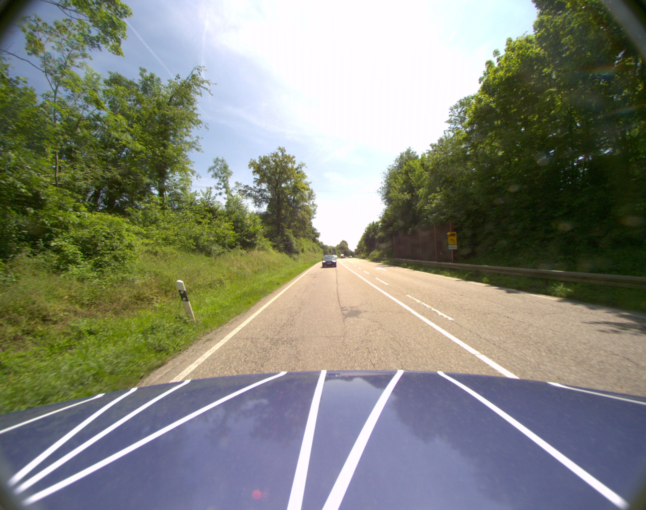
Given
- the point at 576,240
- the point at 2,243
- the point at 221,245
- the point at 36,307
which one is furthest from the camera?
the point at 221,245

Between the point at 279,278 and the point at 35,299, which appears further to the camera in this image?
the point at 279,278

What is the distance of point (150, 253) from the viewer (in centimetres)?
975

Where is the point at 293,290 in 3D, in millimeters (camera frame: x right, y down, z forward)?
(-1485, 1580, 10981)

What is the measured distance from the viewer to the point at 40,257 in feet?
20.2

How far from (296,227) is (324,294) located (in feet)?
129

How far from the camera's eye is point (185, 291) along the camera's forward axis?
878cm

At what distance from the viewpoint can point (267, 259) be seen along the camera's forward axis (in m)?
20.9

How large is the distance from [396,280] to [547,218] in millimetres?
8664

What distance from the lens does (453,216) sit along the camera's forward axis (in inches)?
729

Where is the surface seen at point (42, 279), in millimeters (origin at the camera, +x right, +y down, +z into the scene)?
(-6466, 493, 5208)

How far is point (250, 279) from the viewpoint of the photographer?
1507 centimetres

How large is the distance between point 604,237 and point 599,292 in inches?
224

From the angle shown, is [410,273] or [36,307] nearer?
[36,307]

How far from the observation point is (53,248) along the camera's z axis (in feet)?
20.6

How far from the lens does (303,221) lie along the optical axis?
124 ft

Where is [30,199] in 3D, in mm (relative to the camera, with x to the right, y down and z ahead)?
(-6794, -1333, 5249)

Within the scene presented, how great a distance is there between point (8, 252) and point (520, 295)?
15.0 meters

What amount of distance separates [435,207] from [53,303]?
2278 centimetres

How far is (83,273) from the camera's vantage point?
5.99 meters

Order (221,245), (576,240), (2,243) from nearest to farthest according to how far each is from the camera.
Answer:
(2,243)
(576,240)
(221,245)

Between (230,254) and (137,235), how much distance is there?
20.0ft

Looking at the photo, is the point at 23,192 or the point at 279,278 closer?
the point at 23,192
